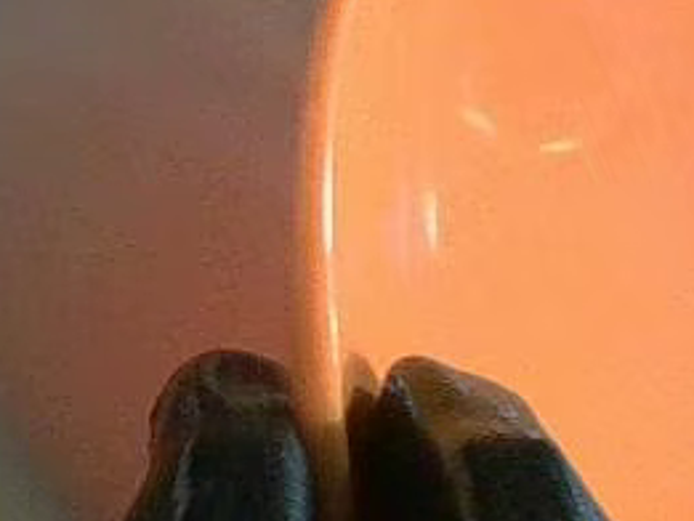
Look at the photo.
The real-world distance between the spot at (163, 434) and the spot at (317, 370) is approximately 0.5in.
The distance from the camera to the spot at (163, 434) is 3.2in.
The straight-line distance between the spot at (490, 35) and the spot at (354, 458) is 4.0in.
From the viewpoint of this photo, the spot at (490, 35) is 6.8in away.
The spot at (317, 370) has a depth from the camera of 3.4in.
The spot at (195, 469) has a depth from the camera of 2.9in.
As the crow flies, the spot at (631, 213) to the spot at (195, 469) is 5.9in.
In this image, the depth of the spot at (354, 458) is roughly 3.4in.
